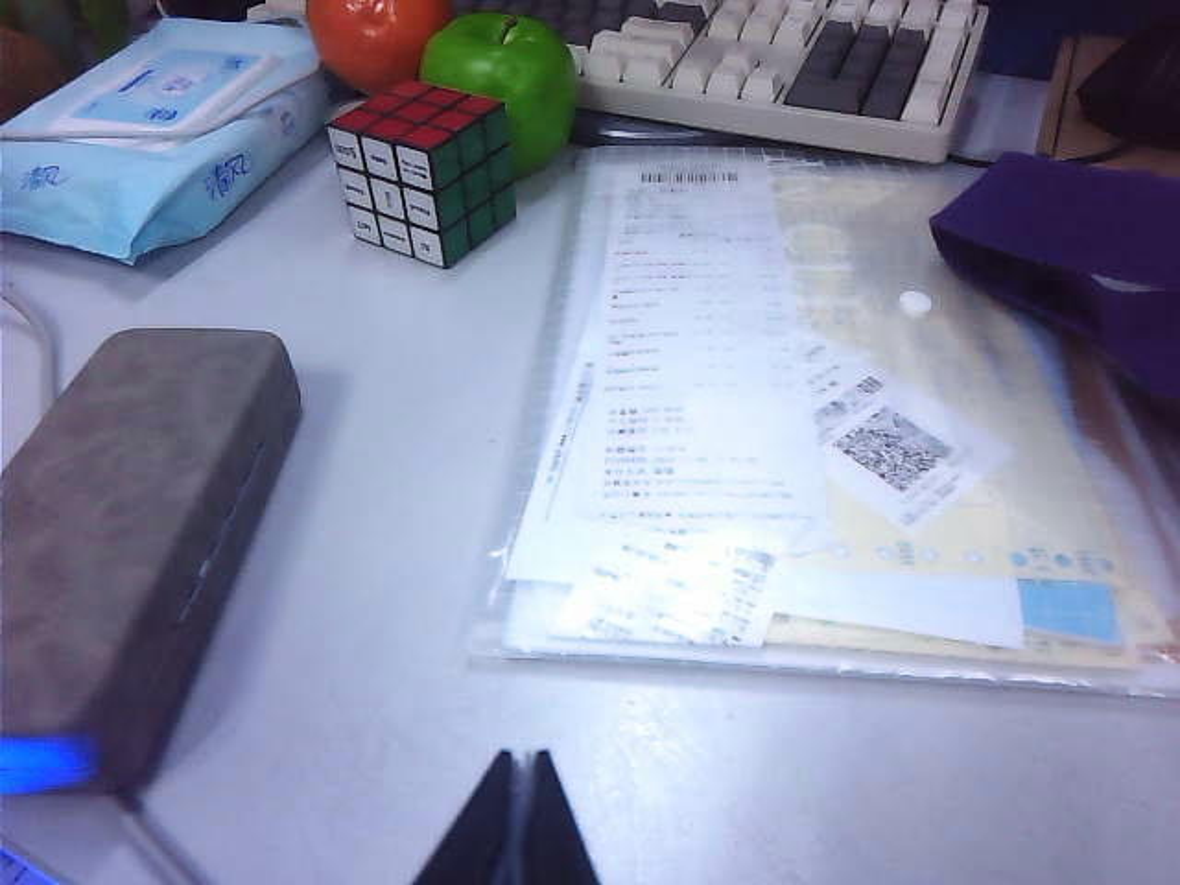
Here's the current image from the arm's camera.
For the puzzle cube, the width is seventy-nine millimetres.
The range from the camera to the puzzle cube is three hundred fifty-three millimetres.
Going straight from the keyboard near (845,74) to the puzzle cube near (424,155) covers two hundred twenty-six millimetres.
